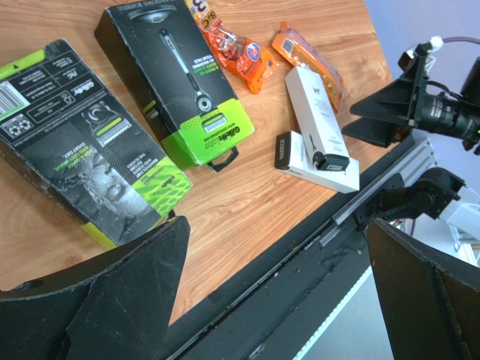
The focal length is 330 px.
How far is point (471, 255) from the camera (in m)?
0.925
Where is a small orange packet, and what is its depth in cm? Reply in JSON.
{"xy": [291, 45], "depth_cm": 54.2}
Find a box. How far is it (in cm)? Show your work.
Location: (40, 108)
Edges: (28, 180), (117, 100)
Size in the image = √((117 - 28)² + (180 - 100)²) = 120 px
Physical size ≈ 10.3 cm
Distance = focal length · physical size / size in the image = 330 · 10.3 / 120 = 28.3 cm
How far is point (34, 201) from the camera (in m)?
0.302
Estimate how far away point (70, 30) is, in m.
0.344
